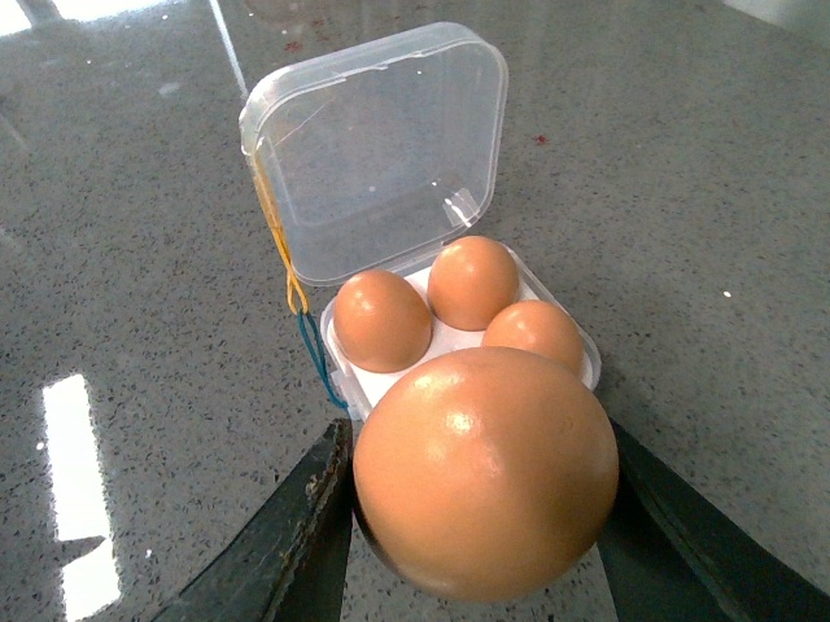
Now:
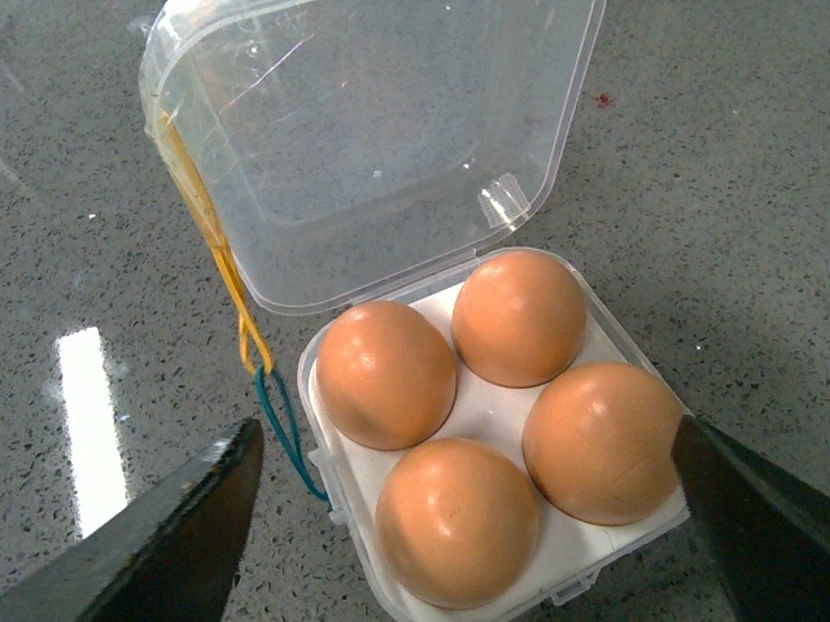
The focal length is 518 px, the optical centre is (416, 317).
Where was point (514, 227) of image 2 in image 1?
[469, 224]
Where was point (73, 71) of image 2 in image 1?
[116, 126]
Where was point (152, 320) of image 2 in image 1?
[198, 308]
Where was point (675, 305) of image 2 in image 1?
[592, 283]
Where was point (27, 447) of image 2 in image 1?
[110, 399]
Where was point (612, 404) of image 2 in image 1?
[529, 323]
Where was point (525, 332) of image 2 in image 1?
[475, 287]
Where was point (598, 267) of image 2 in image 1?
[536, 259]
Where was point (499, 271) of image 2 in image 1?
[457, 248]
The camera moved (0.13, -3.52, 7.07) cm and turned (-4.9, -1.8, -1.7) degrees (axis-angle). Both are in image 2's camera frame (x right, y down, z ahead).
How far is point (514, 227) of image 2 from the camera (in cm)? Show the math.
In image 1: (469, 224)
Lens distortion: small
Without the rotation = (469, 224) rotated by (4.9, 1.8, 1.7) degrees = (490, 179)
Disparity in y = 179 - 227 = -48 px
Pixels from centre = 179 - 317 = -138 px
Depth = (focal length × move down - pixels from centre × move ahead) / disparity = (518 × (-3.52) - (-138) × 7.07) / (-48) = (-1823.36 - (-975.66)) / (-48) = -847.7 / (-48) = 17.7 cm
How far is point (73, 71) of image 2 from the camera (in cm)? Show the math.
In image 1: (116, 126)
Lens distortion: small
Without the rotation = (116, 126) rotated by (4.9, 1.8, 1.7) degrees = (133, 69)
Disparity in x = 133 - 73 = 60 px
Pixels from centre = 133 - 416 = -283 px
Depth = (focal length × move right - pixels from centre × move ahead) / disparity = (518 × 0.13 - (-283) × 7.07) / 60 = (67.34 - (-2000.81)) / 60 = 2068.15 / 60 = 34.5 cm
